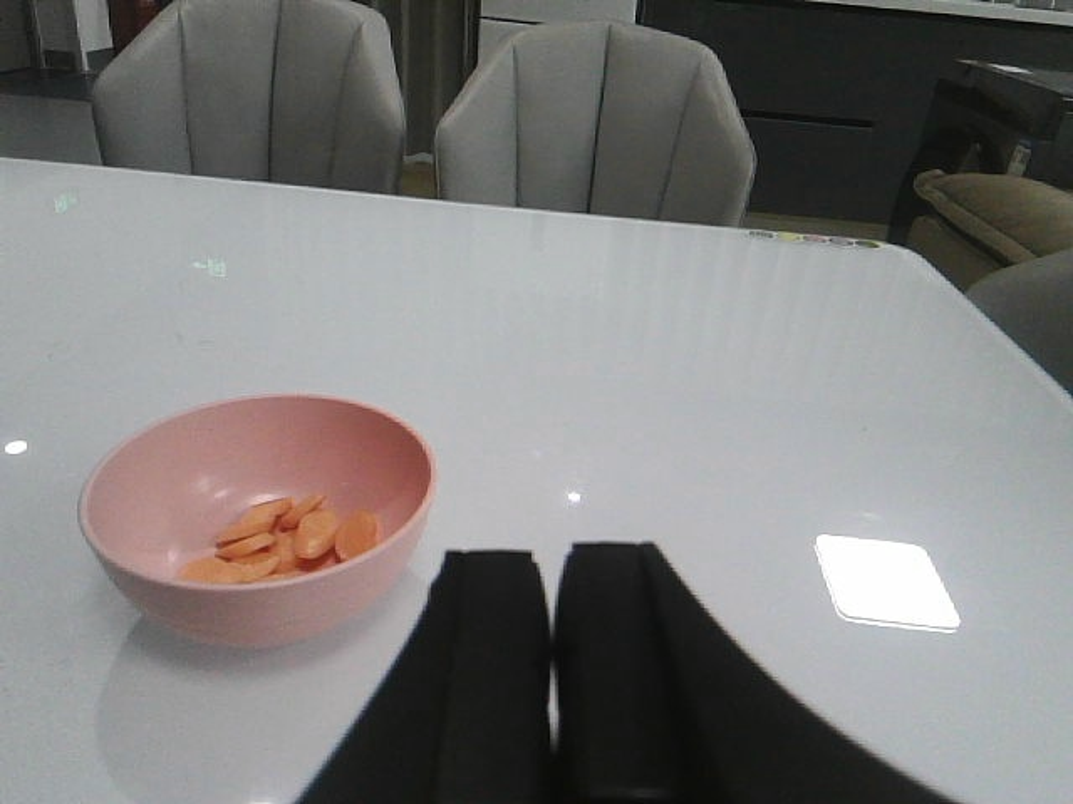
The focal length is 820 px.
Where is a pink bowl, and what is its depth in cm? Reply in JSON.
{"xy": [176, 481], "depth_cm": 36.9}
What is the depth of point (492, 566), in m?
0.114
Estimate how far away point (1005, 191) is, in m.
1.449
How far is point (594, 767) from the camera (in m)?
0.079
